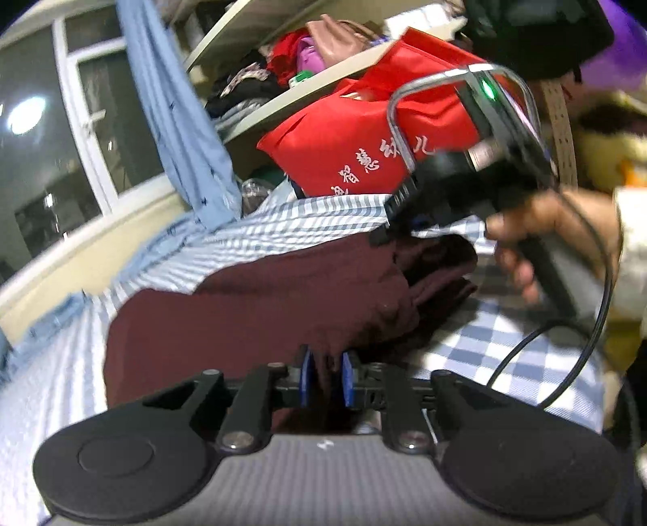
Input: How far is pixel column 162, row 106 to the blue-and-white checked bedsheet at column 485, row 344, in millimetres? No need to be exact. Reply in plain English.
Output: approx 1428 millimeters
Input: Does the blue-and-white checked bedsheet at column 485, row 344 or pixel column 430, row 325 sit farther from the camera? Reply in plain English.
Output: Pixel column 430, row 325 sits farther back.
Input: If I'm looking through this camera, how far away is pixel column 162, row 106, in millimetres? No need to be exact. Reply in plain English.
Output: Roughly 1014 millimeters.
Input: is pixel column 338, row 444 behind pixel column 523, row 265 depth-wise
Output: No.
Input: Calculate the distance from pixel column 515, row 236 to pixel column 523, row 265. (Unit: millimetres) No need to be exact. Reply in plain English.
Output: Somewhere around 20 millimeters.
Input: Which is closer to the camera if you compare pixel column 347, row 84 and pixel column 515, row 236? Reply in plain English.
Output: Looks like pixel column 515, row 236.
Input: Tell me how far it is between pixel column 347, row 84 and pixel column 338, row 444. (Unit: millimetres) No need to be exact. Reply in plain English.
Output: That's roughly 791 millimeters.
